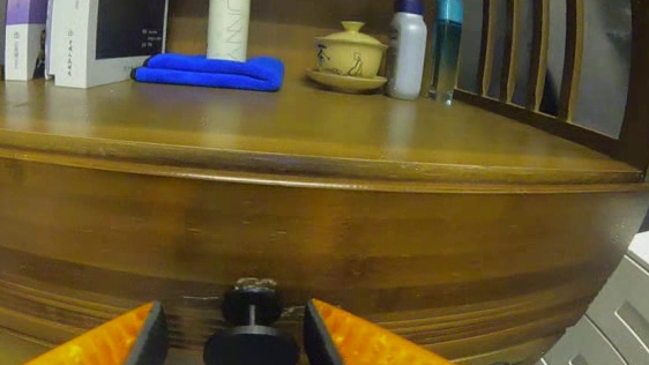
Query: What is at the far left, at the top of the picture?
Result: books or boxes
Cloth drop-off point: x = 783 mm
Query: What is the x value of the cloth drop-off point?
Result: 783 mm
Query: Estimate the depth separation of the blue cloth seen at (x=210, y=72) relative to the table seen at (x=222, y=135). Use millimeters.
Result: Approx. 151mm.
Query: Can you estimate how far the blue cloth seen at (x=210, y=72) is from the table seen at (x=222, y=135)? Use millimeters.
Result: Approx. 184mm.
Query: Estimate the distance from the camera to the point seen at (x=251, y=332). Use millimeters.
Result: Approx. 119mm.
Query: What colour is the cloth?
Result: blue
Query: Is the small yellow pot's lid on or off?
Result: The lid is on.
